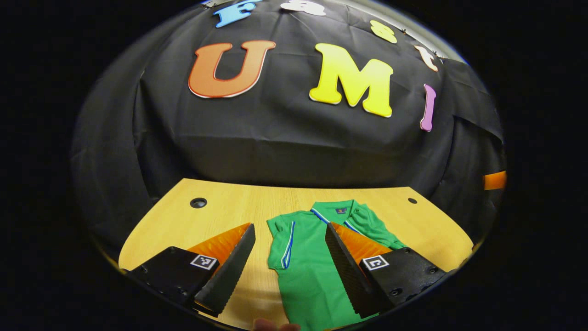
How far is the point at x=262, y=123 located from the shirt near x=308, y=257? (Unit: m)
0.406 metres
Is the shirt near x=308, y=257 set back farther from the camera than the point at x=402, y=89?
No
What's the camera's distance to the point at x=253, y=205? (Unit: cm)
39.0 centimetres
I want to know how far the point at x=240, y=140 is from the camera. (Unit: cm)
42.2 centimetres
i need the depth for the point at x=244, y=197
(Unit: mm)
416 millimetres
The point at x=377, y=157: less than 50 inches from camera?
Yes
